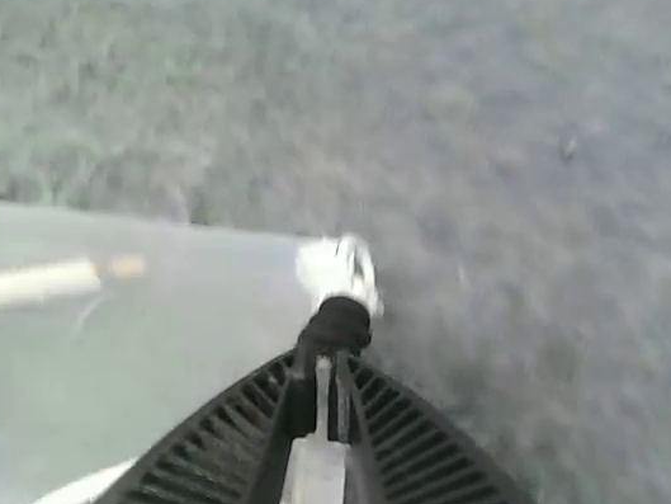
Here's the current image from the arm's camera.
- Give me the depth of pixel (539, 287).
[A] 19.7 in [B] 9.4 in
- B
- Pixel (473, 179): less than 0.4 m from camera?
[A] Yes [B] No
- A
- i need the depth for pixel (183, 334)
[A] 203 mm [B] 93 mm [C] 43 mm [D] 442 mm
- A
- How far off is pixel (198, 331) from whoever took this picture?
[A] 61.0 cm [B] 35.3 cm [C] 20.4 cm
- C
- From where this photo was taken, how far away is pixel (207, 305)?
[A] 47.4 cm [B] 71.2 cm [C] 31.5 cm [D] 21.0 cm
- D
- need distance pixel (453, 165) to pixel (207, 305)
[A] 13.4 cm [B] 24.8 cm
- A
